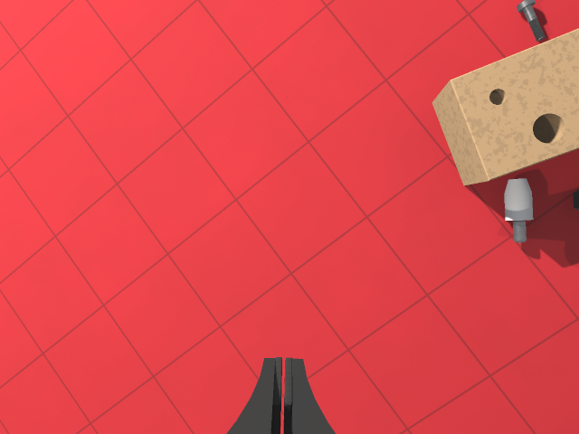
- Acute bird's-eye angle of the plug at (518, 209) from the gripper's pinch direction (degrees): 86
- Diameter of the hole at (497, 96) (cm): 0.7
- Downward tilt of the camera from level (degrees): 81
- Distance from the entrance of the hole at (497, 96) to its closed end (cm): 0.6
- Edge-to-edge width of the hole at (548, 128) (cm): 1.2
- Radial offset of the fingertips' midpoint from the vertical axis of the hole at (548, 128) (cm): 13.4
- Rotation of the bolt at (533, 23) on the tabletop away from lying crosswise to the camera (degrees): 68
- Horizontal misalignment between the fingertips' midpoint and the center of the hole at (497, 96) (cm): 13.0
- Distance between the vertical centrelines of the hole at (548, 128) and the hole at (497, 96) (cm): 2.4
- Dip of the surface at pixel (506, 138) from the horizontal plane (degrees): 0
